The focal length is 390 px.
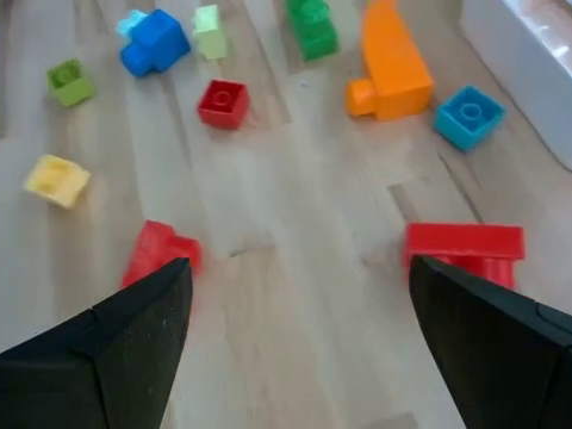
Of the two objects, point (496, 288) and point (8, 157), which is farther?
point (8, 157)

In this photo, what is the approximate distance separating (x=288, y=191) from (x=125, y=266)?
0.131 metres

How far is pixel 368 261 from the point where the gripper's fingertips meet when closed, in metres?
0.155

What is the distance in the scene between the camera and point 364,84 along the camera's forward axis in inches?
11.17

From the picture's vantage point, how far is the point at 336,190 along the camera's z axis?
281 millimetres

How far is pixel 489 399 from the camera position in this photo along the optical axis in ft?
0.253

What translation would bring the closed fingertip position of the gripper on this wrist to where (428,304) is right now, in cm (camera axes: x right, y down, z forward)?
(2.9, 0.4, -1.2)

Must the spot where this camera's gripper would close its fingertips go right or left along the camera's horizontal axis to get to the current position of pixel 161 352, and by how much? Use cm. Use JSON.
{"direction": "left", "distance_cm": 3.3}

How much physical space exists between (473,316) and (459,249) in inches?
6.01

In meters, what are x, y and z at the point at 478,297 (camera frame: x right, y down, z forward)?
(0.039, 0.017, 0.079)

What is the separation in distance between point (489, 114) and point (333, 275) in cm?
15.4

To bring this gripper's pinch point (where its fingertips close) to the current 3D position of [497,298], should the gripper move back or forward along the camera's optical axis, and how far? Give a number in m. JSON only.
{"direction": "back", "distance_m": 0.031}

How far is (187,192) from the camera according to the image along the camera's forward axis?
29.6 cm

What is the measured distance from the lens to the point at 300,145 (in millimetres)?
301

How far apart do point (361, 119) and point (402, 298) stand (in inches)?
5.50

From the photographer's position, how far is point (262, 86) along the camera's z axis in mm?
330

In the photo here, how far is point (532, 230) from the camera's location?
251mm

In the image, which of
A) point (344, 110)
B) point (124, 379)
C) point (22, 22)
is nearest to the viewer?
point (124, 379)

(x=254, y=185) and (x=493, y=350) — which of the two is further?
(x=254, y=185)

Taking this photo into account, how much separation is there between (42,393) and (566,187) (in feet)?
1.005

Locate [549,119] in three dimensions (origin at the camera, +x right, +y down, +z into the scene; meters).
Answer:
(0.173, -0.062, 0.258)

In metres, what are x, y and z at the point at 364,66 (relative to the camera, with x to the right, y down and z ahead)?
(0.065, -0.124, 0.325)

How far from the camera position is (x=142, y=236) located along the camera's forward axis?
0.249 meters

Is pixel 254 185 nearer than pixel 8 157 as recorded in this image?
Yes

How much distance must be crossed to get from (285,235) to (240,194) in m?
0.048

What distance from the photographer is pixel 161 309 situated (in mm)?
80

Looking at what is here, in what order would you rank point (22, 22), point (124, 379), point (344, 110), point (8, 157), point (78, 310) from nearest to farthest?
point (124, 379)
point (78, 310)
point (344, 110)
point (8, 157)
point (22, 22)
